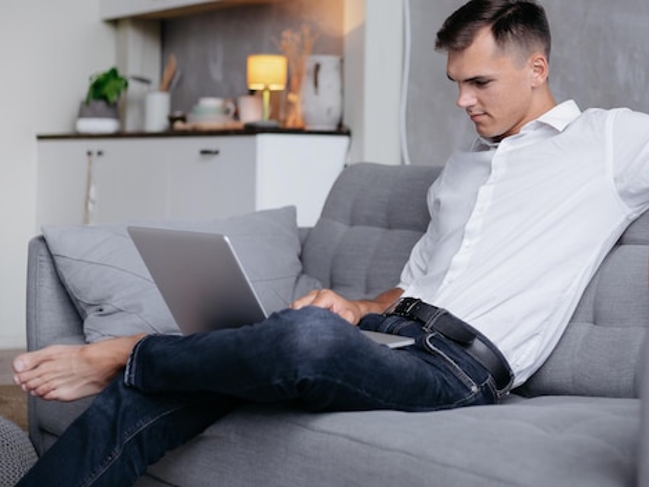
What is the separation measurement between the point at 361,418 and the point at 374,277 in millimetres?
959

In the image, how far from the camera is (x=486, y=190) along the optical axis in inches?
94.2

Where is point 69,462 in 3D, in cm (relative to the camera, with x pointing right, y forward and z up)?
(-41, 202, -35)

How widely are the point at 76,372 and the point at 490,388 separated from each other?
2.38ft

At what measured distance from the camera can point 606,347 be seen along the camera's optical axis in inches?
87.9

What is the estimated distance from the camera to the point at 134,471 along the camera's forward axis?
6.72 feet

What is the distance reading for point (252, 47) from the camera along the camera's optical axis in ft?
18.3

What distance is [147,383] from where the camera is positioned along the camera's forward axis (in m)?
2.04

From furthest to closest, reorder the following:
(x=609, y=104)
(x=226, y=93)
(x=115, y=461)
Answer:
(x=226, y=93), (x=609, y=104), (x=115, y=461)

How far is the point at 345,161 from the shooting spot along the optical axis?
4.68 m

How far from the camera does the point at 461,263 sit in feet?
7.61

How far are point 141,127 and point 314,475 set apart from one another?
4.36m

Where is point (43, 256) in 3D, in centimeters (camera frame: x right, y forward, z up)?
(-62, 278, -3)

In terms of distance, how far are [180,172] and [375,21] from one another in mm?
1073

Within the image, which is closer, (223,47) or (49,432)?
(49,432)

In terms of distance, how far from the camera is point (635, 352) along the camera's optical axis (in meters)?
2.17

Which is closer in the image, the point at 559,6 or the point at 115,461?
the point at 115,461

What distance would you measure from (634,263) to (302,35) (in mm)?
3116

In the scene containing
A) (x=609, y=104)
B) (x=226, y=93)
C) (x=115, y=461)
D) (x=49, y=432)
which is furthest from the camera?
(x=226, y=93)

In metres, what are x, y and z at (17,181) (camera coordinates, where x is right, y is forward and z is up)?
(-1.46, 5.98, 0.29)

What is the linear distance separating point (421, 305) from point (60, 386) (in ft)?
2.17

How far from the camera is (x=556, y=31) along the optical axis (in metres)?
3.90

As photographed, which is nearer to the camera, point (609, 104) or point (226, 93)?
point (609, 104)
